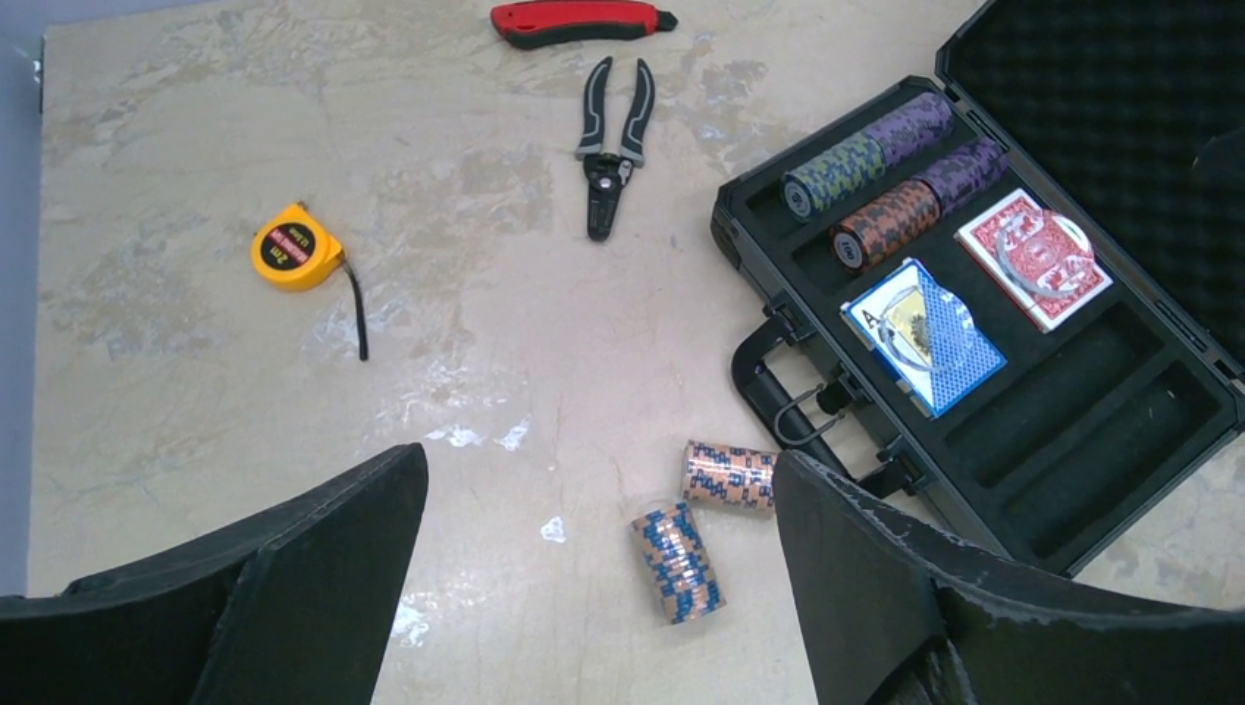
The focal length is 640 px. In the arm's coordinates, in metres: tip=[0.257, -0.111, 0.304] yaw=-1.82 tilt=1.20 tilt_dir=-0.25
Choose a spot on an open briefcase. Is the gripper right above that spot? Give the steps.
Open briefcase: at (1094, 439)
Going straight down, the gripper lands at: (610, 547)
Gap right in the image ≈ 0.324 m
Gap up in the image ≈ 0.068 m
Image right, in the arm's axes = (cos(yaw), sin(yaw)) = (cos(-1.82), sin(-1.82)) = (-0.247, -0.969)
Image up, in the arm's axes = (-sin(yaw), cos(yaw)) = (0.969, -0.247)
Move = gap right × image right + gap up × image up = 0.324 × (-0.247, -0.969) + 0.068 × (0.969, -0.247) = (-0.014, -0.331) m
Target = tip + move = (0.257, -0.111) + (-0.014, -0.331) = (0.243, -0.442) m
Length of the move = √((-0.014)² + (-0.331)²) = 0.331 m
Lined up (within 0.02 m)? 0.331 ≥ 0.02, so no
